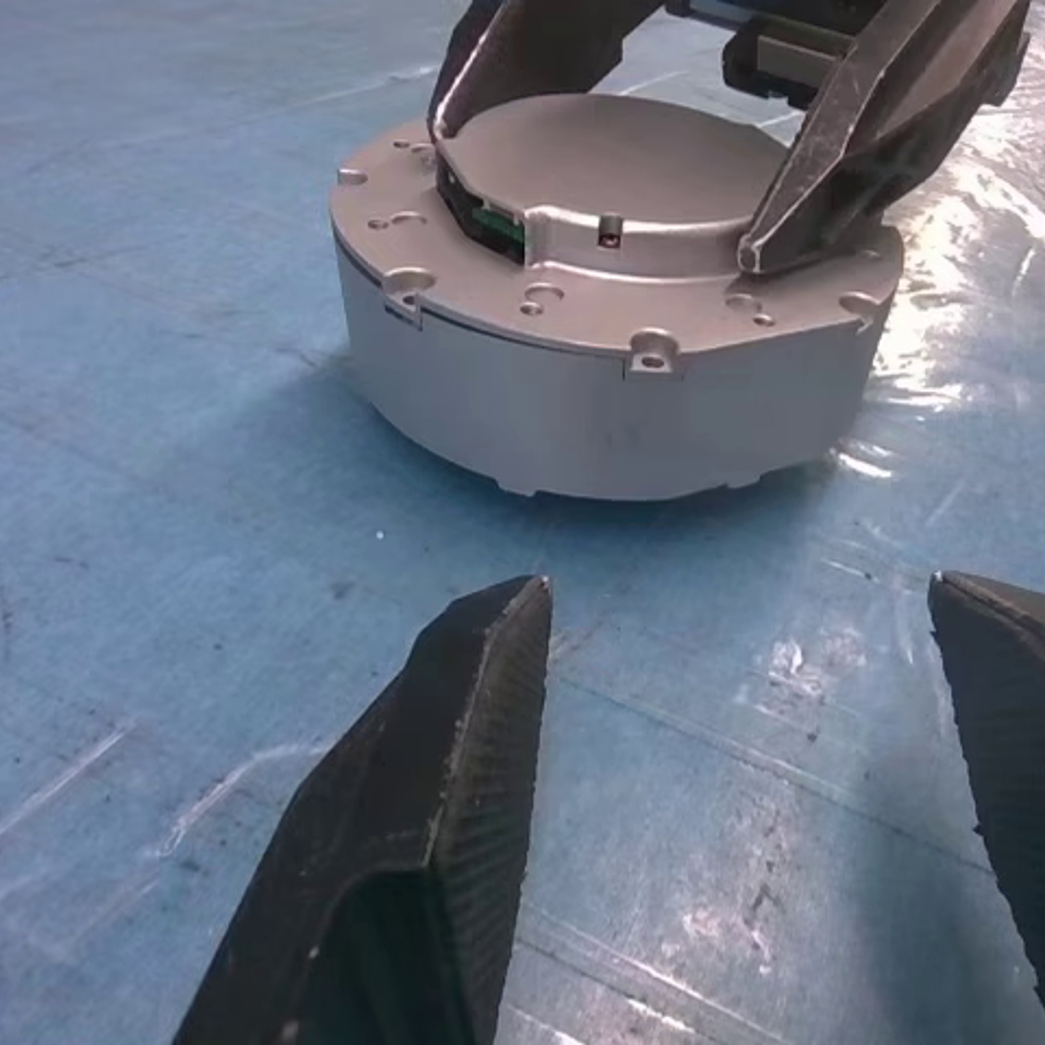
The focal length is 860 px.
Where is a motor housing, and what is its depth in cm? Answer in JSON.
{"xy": [604, 371], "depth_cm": 10.9}
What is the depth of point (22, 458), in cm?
13.6
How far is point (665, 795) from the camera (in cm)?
10.6
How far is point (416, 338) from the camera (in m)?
0.12
